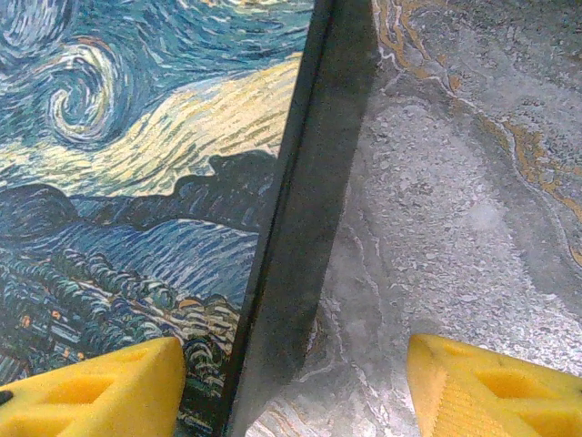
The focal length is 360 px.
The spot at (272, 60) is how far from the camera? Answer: 90 millimeters
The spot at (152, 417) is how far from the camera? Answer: 75 millimeters
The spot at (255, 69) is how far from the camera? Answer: 91 millimeters
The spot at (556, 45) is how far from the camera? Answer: 143 millimeters
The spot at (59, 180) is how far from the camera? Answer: 111 millimeters
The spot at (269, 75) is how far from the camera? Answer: 90 millimeters
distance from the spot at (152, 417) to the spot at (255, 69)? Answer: 85 millimeters
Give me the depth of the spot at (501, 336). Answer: 142 millimeters
